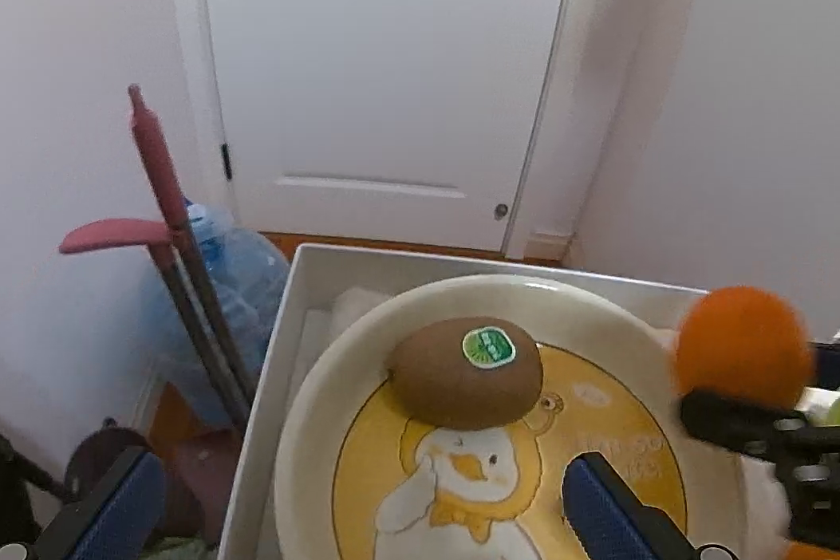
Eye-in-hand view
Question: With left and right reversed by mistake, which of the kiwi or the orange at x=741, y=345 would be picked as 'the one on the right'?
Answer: the kiwi

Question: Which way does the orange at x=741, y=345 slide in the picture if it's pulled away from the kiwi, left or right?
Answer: right

